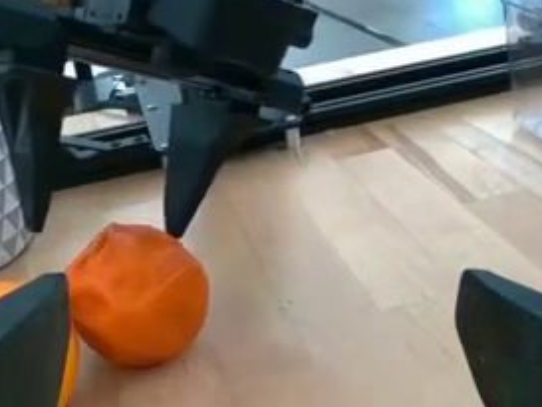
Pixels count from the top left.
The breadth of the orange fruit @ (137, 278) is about 0.068 metres.
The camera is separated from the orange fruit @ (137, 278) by 0.307 metres.
